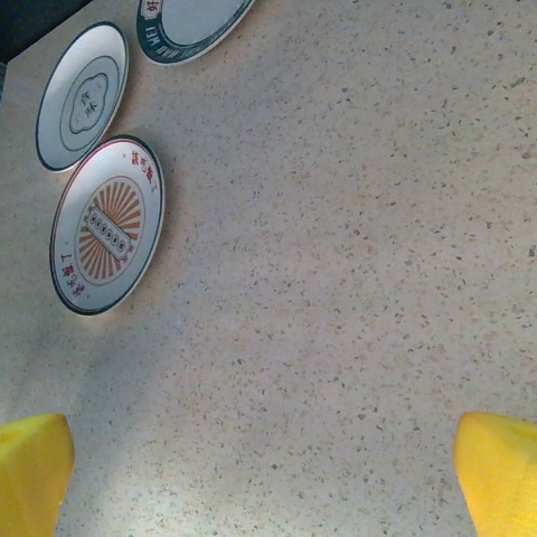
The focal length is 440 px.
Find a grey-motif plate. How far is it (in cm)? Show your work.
Pixel: (86, 84)
Edges: (49, 168), (114, 24)
Size in pixels = sqrt((114 - 49)^2 + (168 - 24)^2) = 158 px
True size: about 18.0 cm
Distance = focal length * true size / size in pixels = 440 * 18.0 / 158 = 50.1 cm
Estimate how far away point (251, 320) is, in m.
0.318
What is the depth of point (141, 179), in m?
0.417
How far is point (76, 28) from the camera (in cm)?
57.7
